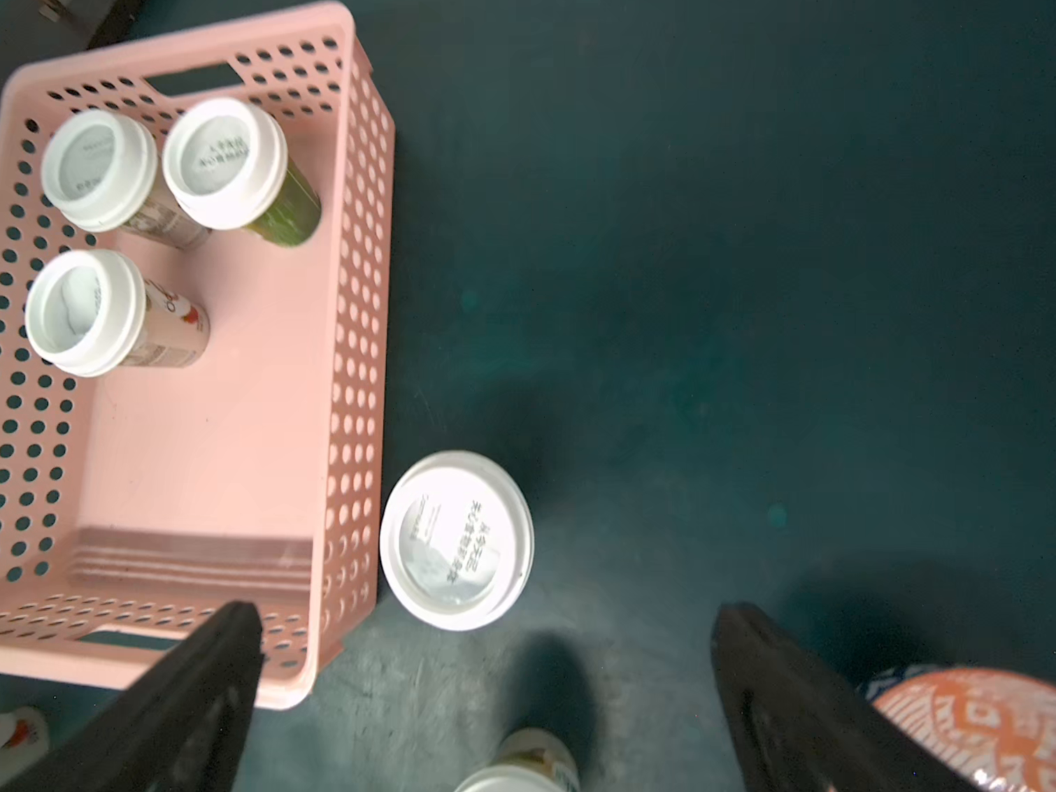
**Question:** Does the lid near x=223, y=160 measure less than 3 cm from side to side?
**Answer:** no

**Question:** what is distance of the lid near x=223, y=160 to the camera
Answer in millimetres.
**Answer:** about 286 mm

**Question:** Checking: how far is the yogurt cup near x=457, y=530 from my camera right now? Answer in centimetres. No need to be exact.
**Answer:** about 21 cm

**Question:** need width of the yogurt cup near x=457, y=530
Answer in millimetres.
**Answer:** about 70 mm

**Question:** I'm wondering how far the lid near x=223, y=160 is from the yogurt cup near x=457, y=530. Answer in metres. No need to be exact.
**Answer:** about 0.25 m

